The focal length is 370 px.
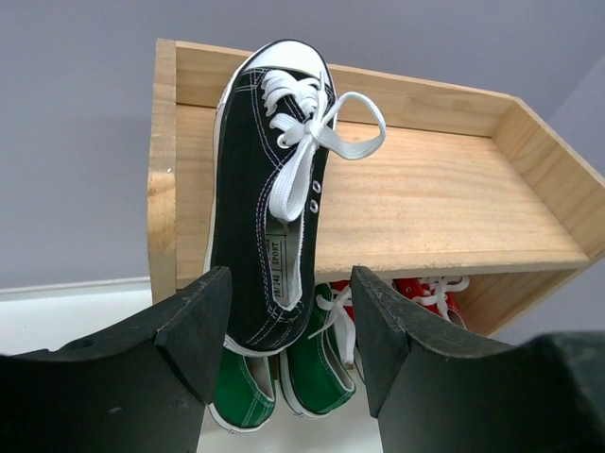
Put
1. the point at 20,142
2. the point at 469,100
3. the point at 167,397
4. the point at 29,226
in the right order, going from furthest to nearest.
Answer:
1. the point at 29,226
2. the point at 20,142
3. the point at 469,100
4. the point at 167,397

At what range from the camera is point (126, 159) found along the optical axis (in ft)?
1.597

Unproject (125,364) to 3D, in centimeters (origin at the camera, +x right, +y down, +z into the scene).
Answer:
(-3.4, 2.5, 7.0)

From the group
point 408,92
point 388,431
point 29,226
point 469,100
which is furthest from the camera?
point 29,226

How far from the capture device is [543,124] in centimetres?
39.4

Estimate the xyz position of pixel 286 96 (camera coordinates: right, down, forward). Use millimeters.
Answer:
(-11, -81, 222)

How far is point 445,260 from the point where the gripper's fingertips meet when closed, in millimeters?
183

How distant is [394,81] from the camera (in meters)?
0.364

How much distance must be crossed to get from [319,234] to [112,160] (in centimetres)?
35.1

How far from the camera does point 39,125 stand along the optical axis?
0.422 metres

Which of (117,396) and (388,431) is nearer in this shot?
(117,396)

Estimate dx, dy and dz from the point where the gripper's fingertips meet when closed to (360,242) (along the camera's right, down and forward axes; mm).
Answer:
(47, -8, 129)

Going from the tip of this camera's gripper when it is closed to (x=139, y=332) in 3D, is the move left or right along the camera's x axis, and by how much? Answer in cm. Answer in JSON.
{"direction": "left", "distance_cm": 3.2}

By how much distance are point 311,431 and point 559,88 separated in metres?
0.688

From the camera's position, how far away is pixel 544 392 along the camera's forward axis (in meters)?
0.044

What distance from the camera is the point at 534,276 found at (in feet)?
1.299

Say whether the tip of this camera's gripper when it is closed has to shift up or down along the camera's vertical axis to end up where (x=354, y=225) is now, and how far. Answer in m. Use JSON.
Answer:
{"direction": "up", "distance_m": 0.021}

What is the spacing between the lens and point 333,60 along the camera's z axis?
0.460 meters

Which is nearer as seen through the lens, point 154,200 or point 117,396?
point 117,396

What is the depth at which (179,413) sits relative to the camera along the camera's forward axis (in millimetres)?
102

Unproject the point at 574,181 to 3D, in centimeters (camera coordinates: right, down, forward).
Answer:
(26.2, -4.9, 35.7)

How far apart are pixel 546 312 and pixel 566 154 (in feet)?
1.385

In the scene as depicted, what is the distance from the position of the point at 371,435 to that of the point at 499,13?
646 millimetres

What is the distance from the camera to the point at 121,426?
0.243 feet

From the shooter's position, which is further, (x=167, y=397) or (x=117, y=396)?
(x=167, y=397)

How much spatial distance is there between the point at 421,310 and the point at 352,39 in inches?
17.14

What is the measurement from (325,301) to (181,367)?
296 mm
